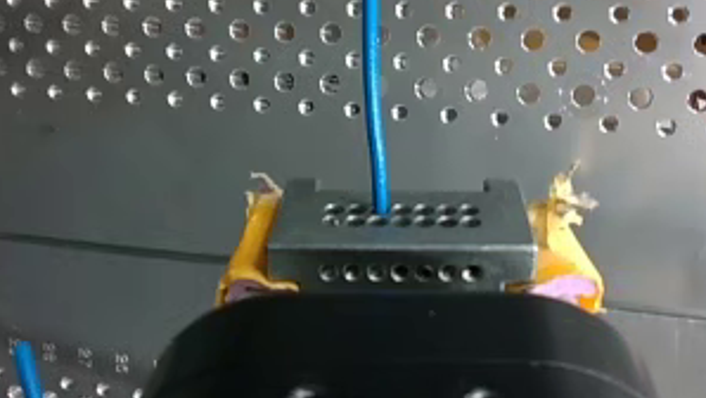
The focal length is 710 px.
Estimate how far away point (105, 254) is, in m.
0.33
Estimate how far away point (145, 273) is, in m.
0.33
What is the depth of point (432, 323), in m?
0.08
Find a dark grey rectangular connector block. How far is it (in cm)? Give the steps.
Pixel: (451, 240)
Opposite edges: (271, 235), (531, 235)
Span in pixels = 531 − 271 = 260 px
True span ≈ 4.1 cm
Distance = focal length × true span ÷ span in pixels = 710 × 4.1 ÷ 260 = 11.2 cm
